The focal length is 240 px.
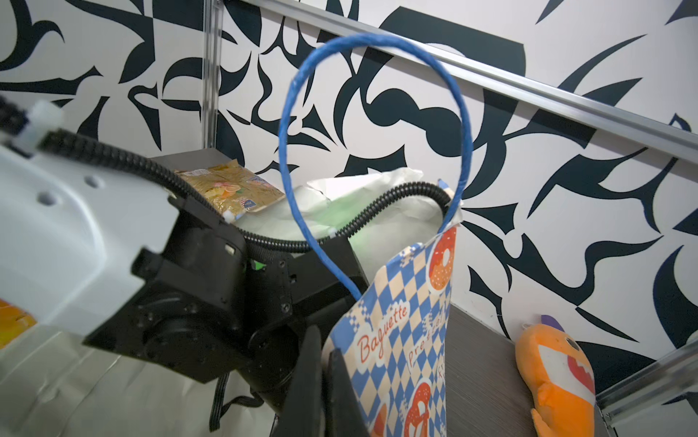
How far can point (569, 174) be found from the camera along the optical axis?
1.415ft

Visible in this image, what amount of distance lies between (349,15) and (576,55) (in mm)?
409

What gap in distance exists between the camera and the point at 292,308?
138mm

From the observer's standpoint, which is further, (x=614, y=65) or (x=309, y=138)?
(x=309, y=138)

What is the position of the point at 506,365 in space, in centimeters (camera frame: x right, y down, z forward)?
(32.8, 25.9, 46.9)

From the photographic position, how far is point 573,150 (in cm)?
41.9

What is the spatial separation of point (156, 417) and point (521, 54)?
701 mm

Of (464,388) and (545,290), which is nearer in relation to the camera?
(464,388)

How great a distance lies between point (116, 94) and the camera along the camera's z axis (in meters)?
0.56

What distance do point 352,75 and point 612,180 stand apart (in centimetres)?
51.7

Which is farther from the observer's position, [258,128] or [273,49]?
[258,128]

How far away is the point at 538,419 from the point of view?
361mm

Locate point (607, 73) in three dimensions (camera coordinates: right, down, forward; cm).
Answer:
(41.2, -20.8, 37.0)

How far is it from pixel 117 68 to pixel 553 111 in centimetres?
86.9

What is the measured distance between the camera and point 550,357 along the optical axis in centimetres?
41.4

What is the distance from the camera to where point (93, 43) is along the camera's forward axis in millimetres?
494

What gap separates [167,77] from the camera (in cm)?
62.9

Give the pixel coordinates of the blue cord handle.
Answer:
(283, 140)
